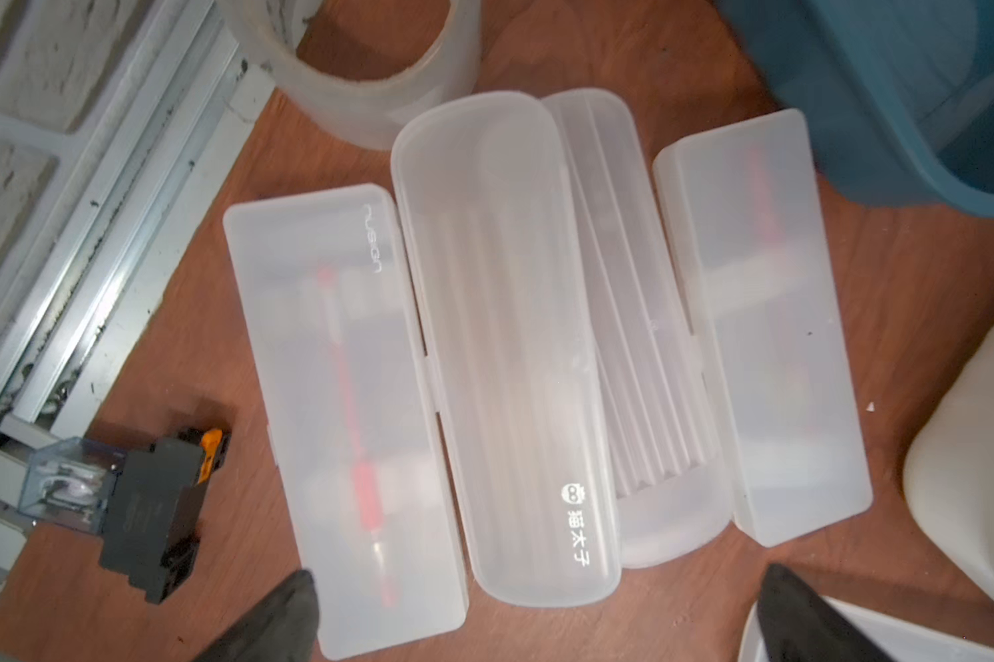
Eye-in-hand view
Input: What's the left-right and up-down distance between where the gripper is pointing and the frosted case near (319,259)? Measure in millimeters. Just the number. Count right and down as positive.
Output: -99, -23
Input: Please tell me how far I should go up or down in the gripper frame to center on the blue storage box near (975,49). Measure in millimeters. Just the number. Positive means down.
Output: -104
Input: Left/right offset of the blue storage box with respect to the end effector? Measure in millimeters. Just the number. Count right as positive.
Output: 235
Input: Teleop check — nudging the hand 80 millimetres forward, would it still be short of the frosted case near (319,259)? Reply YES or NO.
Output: YES
